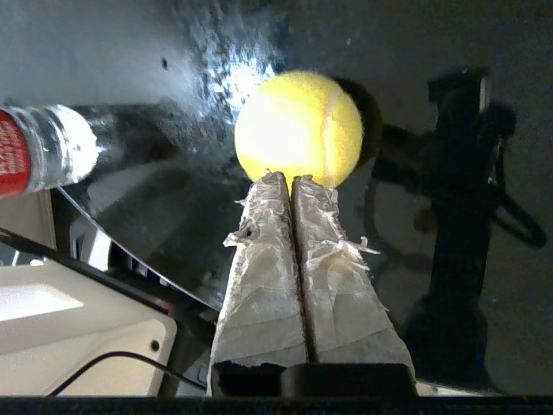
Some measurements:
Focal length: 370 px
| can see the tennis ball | Yes. |
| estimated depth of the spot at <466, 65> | 19 cm. |
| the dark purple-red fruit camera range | Dark purple-red fruit not found. |
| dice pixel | No dice visible. |
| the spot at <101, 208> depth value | 32 cm. |
